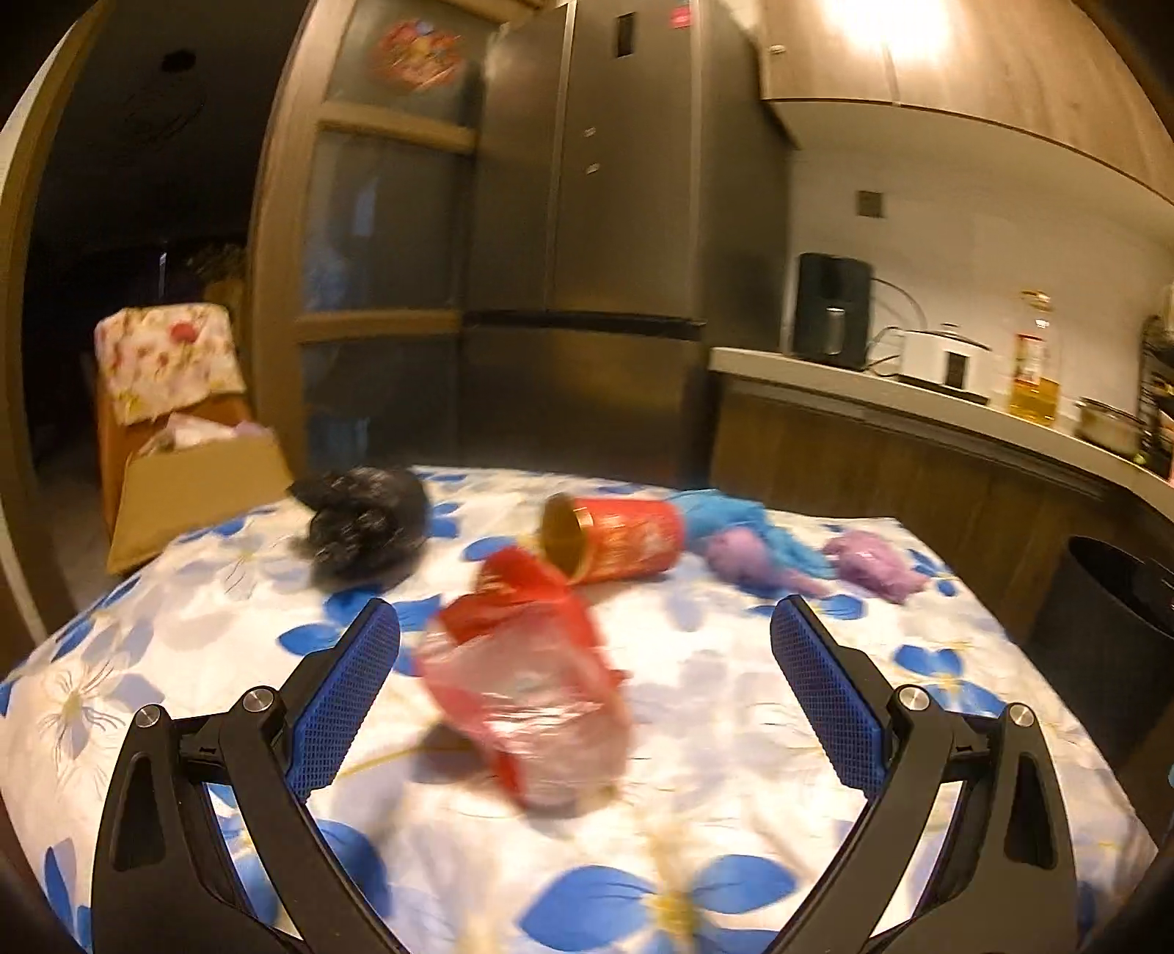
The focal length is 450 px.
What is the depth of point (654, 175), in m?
0.76
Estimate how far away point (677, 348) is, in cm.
84.7
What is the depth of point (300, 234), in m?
0.83
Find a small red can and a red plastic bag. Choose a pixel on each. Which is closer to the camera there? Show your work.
Small red can: at (596, 538), depth: about 26.6 cm
Red plastic bag: at (515, 671), depth: about 14.1 cm
Compare the depths: 14.1 < 26.6
Answer: red plastic bag
